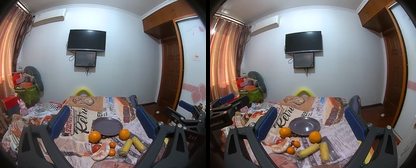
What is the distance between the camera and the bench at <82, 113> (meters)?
roughly 0.55m

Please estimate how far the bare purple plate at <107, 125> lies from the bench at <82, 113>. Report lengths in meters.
roughly 0.21m

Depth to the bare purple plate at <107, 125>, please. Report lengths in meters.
roughly 0.46m

